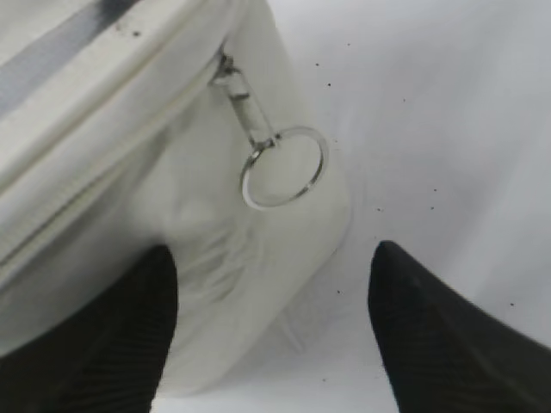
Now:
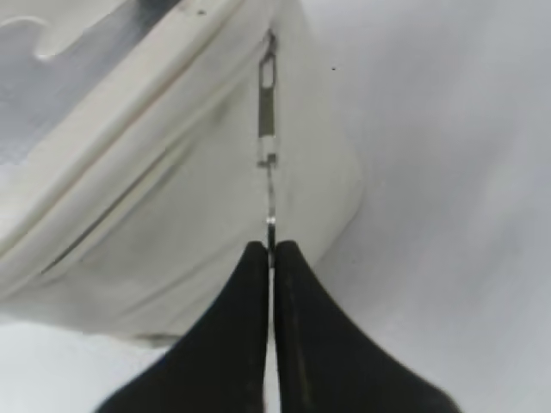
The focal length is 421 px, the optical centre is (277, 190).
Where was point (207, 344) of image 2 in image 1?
on the gripper
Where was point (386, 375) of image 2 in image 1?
on the gripper
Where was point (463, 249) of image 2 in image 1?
hidden
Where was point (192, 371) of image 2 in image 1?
on the gripper
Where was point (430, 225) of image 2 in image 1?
hidden
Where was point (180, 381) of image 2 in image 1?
on the gripper
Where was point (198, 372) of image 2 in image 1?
on the gripper
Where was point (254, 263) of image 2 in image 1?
on the gripper
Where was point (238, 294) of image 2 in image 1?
on the gripper
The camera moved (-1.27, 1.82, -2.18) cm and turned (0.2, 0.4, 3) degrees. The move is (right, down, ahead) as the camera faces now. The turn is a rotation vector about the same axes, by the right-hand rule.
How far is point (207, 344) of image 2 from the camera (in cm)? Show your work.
Same point in image 1: it moves with the camera, so can't triangulate
Depth by eye ~ 7.2 cm
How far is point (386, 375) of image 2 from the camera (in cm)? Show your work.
Same point in image 1: it moves with the camera, so can't triangulate
Depth by eye ~ 6.2 cm
